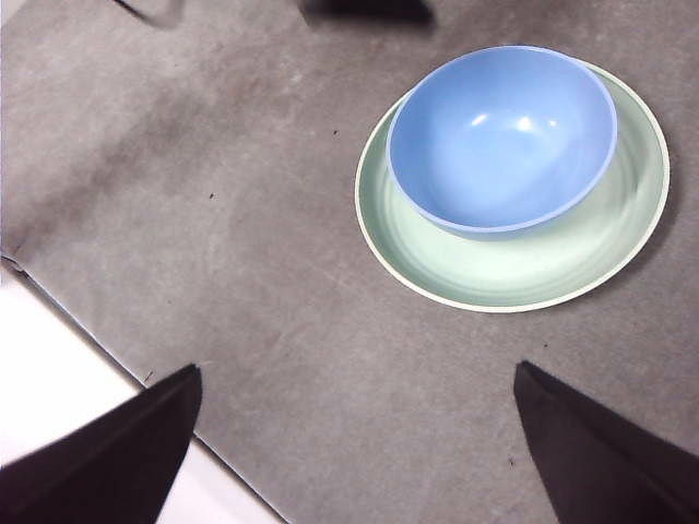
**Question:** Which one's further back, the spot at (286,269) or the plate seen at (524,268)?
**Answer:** spot at (286,269)

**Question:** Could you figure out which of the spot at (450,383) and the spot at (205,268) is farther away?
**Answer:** spot at (205,268)

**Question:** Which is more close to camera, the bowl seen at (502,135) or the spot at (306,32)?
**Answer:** bowl seen at (502,135)

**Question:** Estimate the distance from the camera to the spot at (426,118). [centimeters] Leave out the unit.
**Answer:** 35.1

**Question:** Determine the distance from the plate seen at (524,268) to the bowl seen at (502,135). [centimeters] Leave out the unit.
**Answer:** 10.7

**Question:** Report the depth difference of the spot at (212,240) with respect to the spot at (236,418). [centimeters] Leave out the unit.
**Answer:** 6.8

